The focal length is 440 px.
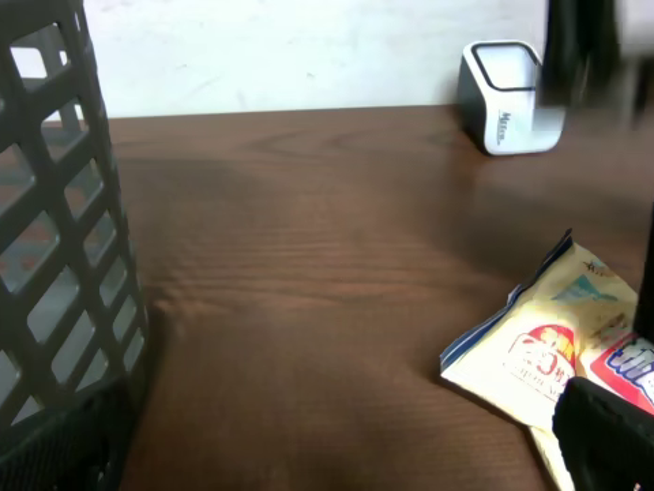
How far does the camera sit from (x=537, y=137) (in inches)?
17.74

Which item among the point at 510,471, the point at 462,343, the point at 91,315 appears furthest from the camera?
the point at 462,343

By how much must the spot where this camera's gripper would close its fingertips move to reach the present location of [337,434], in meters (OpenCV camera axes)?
(0.003, 0.066, 0.139)

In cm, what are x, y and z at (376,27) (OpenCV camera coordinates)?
(5.8, -25.4, 51.3)

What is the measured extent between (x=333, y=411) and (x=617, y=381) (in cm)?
14.4

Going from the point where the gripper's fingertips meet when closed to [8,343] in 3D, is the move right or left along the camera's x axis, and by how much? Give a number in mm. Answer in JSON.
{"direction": "left", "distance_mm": 95}

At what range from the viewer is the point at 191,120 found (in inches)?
21.37

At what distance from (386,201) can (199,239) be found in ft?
0.546

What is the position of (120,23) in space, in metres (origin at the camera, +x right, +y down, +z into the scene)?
(-0.228, -0.245, 0.494)

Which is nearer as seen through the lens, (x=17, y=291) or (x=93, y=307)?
(x=17, y=291)

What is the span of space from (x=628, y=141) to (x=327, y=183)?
0.355 meters

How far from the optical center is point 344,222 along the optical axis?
14.89 inches

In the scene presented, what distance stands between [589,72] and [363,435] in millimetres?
195

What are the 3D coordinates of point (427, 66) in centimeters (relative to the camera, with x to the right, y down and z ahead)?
(12.4, -22.2, 54.2)

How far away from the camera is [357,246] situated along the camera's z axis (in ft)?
1.165

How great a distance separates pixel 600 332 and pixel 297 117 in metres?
0.421

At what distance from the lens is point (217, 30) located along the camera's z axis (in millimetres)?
504

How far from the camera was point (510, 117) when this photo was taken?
436 millimetres

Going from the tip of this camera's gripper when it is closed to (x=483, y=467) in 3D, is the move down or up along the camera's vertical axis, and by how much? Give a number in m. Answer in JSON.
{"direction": "down", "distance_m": 0.078}

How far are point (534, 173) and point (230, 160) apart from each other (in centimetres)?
31.1

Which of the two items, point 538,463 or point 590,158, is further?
point 590,158

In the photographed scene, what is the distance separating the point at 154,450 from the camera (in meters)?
0.230

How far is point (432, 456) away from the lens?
0.224 meters

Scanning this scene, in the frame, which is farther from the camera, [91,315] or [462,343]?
[462,343]

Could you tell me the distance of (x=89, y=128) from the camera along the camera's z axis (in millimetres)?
167

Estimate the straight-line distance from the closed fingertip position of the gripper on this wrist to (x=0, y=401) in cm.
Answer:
11.0

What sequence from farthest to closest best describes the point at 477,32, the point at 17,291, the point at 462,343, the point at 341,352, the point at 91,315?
1. the point at 477,32
2. the point at 341,352
3. the point at 462,343
4. the point at 91,315
5. the point at 17,291
